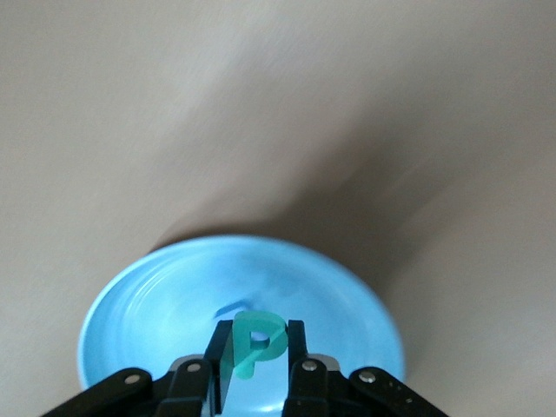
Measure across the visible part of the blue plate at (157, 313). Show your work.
True span: about 16.3 cm
Opposite edges: (88, 313), (382, 305)
Apparent span = sqrt((382 - 88)^2 + (313 - 305)^2) = 294 px
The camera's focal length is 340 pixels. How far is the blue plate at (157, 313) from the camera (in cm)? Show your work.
Distance from the camera = focal length * true span / apparent span = 340 * 16.3 / 294 = 18.9 cm
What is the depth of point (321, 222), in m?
0.195
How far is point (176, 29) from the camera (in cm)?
16.3
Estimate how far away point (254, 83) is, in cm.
17.1
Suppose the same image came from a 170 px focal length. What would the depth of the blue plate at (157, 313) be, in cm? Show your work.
Distance from the camera = focal length * true span / apparent span = 170 * 16.3 / 294 = 9.4 cm
